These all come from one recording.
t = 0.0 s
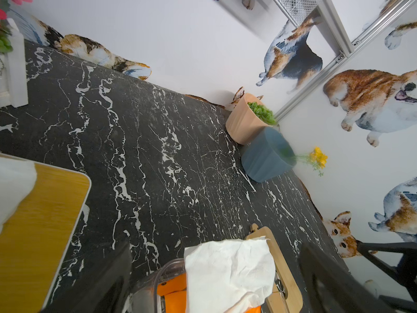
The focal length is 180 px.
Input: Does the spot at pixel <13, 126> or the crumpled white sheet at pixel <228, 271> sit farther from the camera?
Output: The spot at pixel <13, 126>
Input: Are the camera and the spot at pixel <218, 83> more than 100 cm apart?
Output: Nope
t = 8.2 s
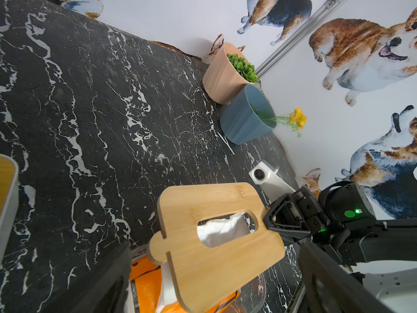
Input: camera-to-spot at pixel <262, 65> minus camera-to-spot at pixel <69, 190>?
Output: About 55.0 cm
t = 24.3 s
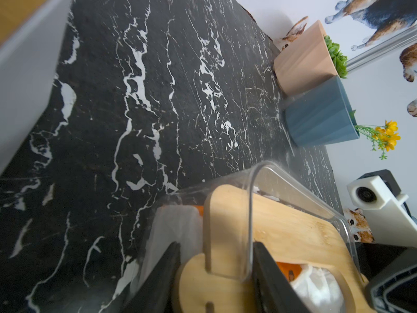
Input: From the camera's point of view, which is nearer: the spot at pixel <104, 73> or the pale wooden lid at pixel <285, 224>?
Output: The pale wooden lid at pixel <285, 224>
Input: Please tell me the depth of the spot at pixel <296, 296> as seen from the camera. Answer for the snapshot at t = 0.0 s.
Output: About 39.3 cm
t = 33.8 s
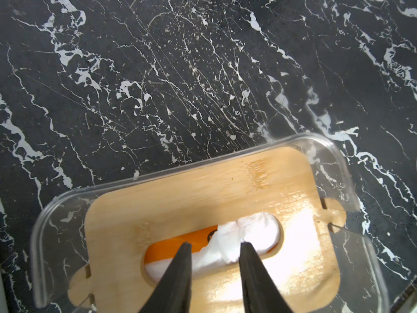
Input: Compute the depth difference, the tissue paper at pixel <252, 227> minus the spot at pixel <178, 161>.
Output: About -8.3 cm
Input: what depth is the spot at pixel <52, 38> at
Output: About 23.1 cm
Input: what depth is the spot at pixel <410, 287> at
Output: About 19.6 cm
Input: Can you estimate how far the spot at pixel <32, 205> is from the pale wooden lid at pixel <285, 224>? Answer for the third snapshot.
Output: About 16.1 cm
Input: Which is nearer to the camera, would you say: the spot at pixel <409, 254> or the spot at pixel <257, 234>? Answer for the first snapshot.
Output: The spot at pixel <409, 254>
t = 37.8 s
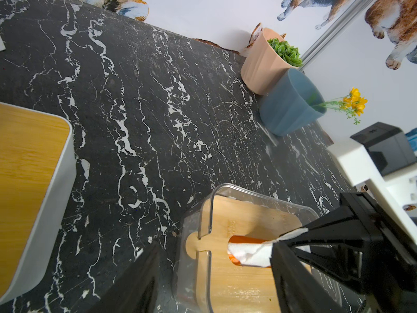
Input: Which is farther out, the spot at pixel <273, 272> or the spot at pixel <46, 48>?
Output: The spot at pixel <46, 48>
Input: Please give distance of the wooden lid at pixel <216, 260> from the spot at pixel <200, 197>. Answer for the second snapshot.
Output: About 6.4 cm
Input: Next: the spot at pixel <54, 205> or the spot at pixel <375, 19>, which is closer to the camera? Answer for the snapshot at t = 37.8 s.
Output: The spot at pixel <54, 205>
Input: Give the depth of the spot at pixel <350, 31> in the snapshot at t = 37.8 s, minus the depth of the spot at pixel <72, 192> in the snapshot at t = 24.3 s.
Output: 48.1 cm
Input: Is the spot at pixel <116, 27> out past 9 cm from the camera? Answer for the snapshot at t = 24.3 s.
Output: Yep
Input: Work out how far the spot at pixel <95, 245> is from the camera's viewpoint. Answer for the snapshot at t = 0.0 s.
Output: About 24.7 cm
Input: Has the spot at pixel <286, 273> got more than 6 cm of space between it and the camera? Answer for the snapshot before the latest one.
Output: Yep
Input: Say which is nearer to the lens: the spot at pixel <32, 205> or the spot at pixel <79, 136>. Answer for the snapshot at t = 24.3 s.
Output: The spot at pixel <32, 205>
